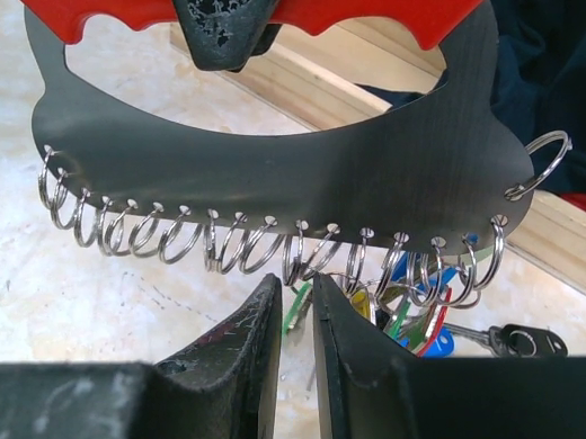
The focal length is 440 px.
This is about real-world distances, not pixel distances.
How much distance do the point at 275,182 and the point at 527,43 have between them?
343mm

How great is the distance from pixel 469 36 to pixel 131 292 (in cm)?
22.1

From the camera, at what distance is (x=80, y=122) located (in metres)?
0.137

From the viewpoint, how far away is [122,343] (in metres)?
0.231

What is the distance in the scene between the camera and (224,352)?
8.1cm

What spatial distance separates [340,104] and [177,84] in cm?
15.4

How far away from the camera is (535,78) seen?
352 mm

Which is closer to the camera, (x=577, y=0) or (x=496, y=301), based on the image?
(x=496, y=301)

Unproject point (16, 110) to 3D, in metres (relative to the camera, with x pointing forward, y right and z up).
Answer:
(0.341, -0.210, 0.082)

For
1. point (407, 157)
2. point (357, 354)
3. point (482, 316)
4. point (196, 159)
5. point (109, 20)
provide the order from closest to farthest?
point (357, 354), point (407, 157), point (196, 159), point (482, 316), point (109, 20)

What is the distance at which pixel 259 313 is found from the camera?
0.105 m

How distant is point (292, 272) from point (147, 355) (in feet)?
0.417

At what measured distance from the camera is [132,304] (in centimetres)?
24.8

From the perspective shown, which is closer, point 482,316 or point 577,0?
point 482,316

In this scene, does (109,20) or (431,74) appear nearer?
(109,20)

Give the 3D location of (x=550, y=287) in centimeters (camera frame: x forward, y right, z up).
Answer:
(32.6, 19.6, -5.2)

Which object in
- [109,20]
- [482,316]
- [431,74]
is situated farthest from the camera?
[431,74]

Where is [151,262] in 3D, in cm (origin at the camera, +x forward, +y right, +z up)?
(27.0, -8.5, -2.6)

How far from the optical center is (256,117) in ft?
1.307

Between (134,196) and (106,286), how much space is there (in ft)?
0.421

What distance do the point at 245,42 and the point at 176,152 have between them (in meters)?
0.047

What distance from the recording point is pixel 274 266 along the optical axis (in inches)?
11.25

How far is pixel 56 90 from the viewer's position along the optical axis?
13.3 cm
